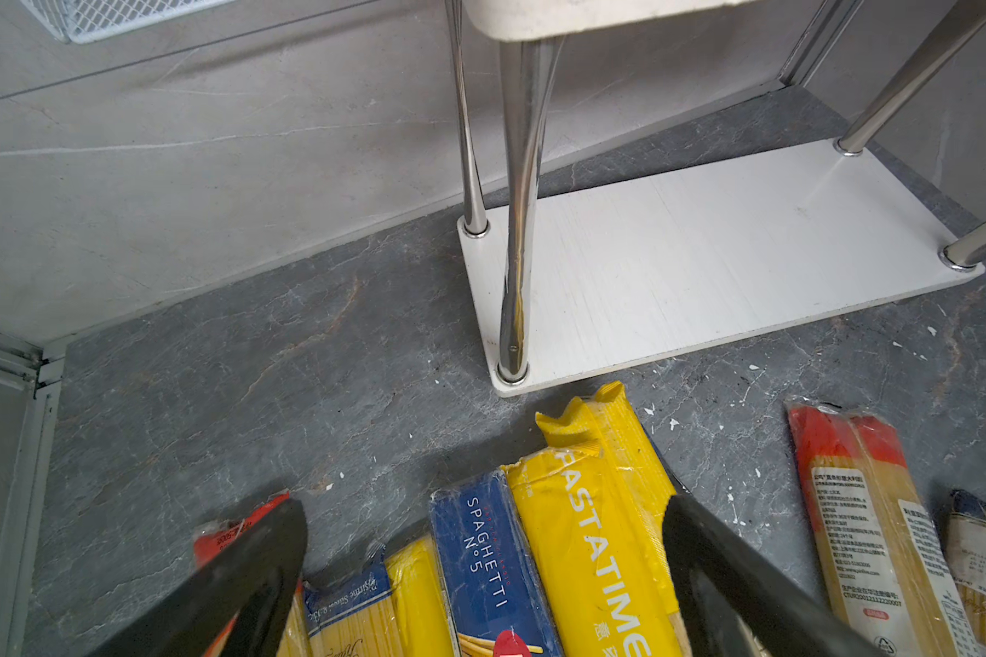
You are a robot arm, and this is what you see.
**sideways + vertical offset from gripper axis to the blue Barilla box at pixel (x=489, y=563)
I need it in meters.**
right by 0.005 / down by 0.188

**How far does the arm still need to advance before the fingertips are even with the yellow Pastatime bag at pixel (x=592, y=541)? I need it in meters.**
0.108

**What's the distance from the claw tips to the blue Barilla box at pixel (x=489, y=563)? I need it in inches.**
8.5

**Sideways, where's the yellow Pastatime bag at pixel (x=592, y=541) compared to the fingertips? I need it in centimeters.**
right by 8.0

